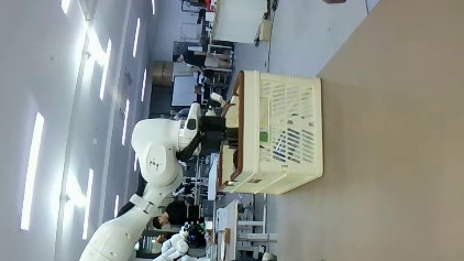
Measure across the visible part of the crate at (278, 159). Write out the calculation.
True size ≈ 20.5 cm
Opposite edges: (238, 131), (321, 135)
Size in pixels = √((321 - 238)² + (135 - 131)²) = 83 px
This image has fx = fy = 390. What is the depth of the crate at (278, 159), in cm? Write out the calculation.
Distance from the camera = focal length × true size / size in pixels = 390 × 20.5 / 83 = 96.3 cm
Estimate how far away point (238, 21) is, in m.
4.557
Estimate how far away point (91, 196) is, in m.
4.616
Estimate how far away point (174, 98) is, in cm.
495.7
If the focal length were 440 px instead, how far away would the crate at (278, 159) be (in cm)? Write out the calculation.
Distance from the camera = focal length × true size / size in pixels = 440 × 20.5 / 83 = 108.7 cm
